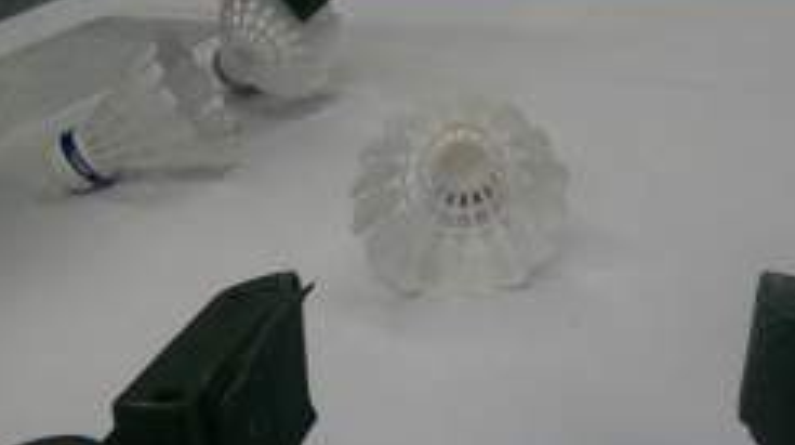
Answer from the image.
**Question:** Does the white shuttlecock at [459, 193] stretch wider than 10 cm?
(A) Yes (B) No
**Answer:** (B) No

